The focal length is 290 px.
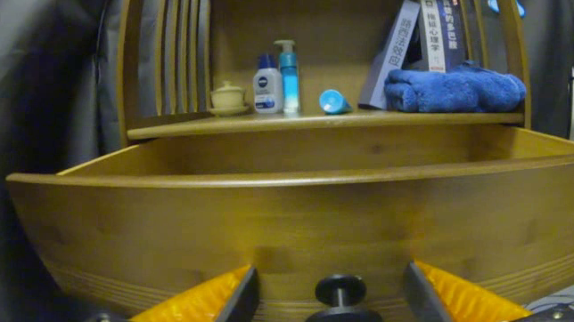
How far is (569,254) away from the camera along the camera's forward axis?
132 mm

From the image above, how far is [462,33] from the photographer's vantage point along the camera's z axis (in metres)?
0.419

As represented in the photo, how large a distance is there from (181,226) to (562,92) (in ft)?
3.942

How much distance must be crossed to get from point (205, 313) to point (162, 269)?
0.078 m

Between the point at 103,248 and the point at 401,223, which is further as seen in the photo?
the point at 103,248

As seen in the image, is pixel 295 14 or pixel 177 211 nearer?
pixel 177 211

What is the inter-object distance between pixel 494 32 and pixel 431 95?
2.171ft

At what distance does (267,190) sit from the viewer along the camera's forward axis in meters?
0.142

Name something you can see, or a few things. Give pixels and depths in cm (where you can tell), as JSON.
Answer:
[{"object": "wooden drawer", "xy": [324, 220], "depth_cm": 14.2}, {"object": "folded blue towel", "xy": [455, 90], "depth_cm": 29.4}, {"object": "dark round knob", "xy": [340, 290]}, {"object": "blue pump bottle", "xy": [289, 76], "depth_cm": 58.5}, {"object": "small lidded cup", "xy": [227, 97], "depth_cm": 57.9}, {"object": "countertop", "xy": [324, 122], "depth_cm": 32.0}]

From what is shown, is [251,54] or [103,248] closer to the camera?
[103,248]

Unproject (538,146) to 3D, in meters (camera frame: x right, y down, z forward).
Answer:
(0.263, -0.018, 0.224)

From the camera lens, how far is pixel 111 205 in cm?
15.8

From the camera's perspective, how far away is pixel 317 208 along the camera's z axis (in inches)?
5.55

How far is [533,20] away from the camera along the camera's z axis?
23.71 inches

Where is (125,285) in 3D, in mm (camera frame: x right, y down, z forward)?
(-124, 103, 173)

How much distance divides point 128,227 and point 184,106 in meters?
0.424

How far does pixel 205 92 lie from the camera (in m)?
0.638

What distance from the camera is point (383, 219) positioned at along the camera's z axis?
0.139 metres
